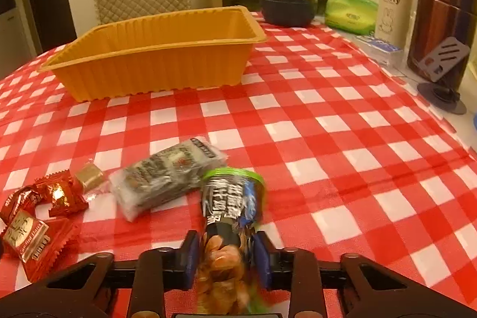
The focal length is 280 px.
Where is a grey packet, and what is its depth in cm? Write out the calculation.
Pixel: (168, 174)
Edges: (116, 200), (217, 148)
Apparent span = sqrt((217 - 116)^2 + (200 - 148)^2) = 114 px
Real span: about 8.4 cm
Distance = focal length * real span / apparent span = 280 * 8.4 / 114 = 20.6 cm
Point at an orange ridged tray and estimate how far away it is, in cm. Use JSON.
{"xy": [153, 70], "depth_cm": 29.1}
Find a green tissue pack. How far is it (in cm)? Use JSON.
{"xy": [350, 6], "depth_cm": 49.7}
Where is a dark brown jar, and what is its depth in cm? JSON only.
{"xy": [443, 21], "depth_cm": 28.6}
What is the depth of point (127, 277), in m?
0.084
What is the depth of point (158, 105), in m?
0.299
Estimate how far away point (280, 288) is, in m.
0.093
